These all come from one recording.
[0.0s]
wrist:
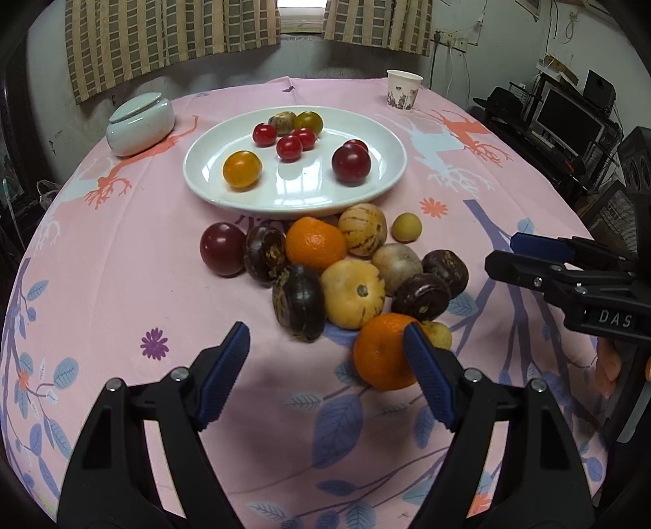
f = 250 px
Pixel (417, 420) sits 128 millimeters from the camera.
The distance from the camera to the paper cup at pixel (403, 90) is 383 millimeters.
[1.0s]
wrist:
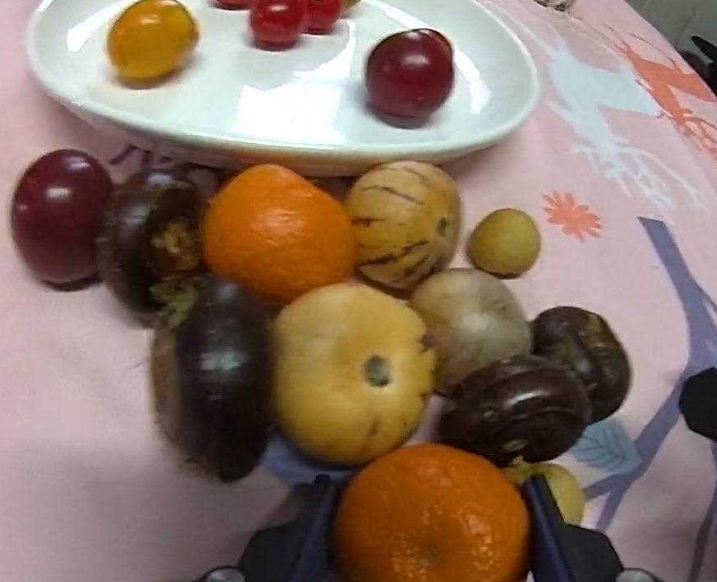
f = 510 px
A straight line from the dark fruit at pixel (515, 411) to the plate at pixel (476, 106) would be 175 millimeters long.
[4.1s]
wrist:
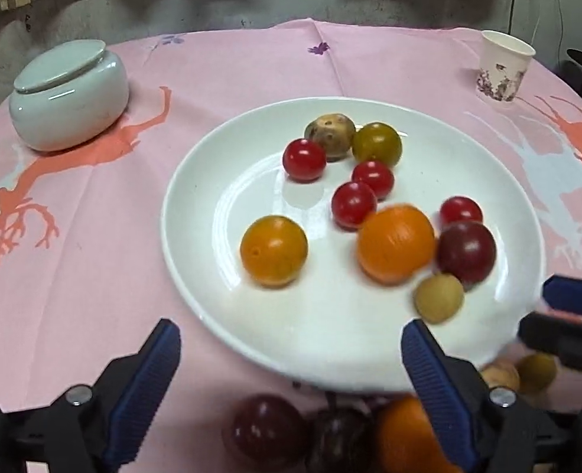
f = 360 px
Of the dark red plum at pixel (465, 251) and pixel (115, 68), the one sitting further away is pixel (115, 68).
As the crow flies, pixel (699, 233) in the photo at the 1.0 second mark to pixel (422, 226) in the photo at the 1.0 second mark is 215 millimeters.
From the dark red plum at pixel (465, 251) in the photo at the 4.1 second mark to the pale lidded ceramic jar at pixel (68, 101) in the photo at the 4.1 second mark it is 348 millimeters.
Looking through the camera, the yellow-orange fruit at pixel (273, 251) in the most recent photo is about 193 millimeters away.
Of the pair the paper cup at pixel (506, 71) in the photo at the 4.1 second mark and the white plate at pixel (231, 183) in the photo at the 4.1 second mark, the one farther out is the paper cup.
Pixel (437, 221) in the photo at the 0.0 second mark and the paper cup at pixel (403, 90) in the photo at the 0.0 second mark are 318 millimeters apart.
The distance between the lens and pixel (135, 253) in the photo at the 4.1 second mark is 230 millimeters.
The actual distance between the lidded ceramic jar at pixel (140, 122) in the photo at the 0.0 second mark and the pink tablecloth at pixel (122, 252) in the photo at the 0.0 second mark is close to 252 millimeters.
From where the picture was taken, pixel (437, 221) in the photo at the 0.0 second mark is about 240 millimeters away.
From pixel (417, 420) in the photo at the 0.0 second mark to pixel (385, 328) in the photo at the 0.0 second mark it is 71 millimeters.
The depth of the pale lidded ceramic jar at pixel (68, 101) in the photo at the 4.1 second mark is 278 millimeters.
